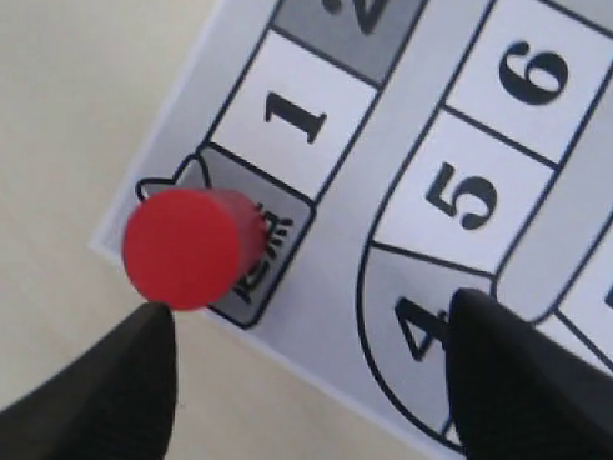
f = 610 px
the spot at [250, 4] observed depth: 220 mm
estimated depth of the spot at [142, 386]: 99 mm
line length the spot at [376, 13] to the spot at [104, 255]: 134 mm
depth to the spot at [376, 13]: 218 mm
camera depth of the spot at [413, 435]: 227 mm
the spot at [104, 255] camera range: 230 mm
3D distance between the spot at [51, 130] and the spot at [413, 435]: 173 mm
